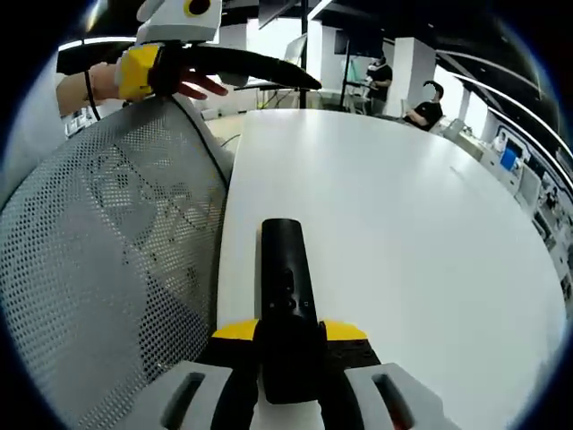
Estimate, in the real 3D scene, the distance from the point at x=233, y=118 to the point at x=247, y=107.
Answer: Around 37.7cm
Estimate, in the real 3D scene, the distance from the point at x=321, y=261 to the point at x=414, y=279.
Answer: Around 9.6cm
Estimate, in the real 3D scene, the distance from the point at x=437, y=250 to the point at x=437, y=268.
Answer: Around 2.8cm
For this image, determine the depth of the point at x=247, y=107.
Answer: Around 316.0cm
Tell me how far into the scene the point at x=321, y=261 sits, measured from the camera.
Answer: Around 16.5cm
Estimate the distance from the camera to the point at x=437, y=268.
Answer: Around 15.6cm
